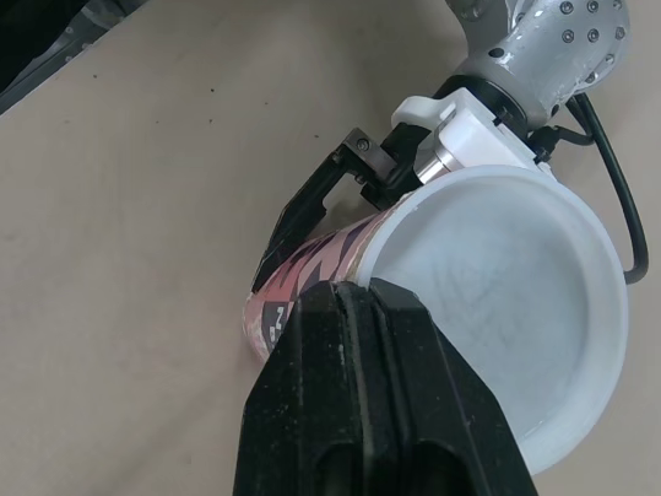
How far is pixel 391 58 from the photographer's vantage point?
270 mm

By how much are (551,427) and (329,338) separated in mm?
71

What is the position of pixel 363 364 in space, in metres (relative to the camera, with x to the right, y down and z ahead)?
(0.004, 0.016, 0.066)

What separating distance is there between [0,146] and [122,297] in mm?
86

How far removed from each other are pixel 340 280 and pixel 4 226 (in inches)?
7.06

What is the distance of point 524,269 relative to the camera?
114 millimetres

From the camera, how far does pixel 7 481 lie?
19.7cm

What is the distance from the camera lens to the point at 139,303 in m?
0.22

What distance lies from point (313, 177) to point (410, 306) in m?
0.14

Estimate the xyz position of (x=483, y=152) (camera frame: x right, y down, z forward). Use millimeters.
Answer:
(52, -32, 166)

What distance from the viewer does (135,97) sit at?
22.7 centimetres

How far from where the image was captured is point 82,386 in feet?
0.69

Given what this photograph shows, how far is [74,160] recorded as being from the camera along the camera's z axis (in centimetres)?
21.7

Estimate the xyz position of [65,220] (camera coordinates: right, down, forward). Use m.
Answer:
(-0.121, -0.013, 0.214)

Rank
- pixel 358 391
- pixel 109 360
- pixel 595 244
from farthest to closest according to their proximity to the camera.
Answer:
pixel 109 360 → pixel 595 244 → pixel 358 391

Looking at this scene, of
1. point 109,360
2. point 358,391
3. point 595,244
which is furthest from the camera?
point 109,360

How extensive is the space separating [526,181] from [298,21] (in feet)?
0.64

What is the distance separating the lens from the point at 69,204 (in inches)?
8.45

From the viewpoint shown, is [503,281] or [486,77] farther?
[486,77]

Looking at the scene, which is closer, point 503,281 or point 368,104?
point 503,281

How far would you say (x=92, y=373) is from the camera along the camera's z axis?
0.21m

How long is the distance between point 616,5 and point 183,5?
20.0 centimetres

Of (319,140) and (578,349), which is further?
(319,140)
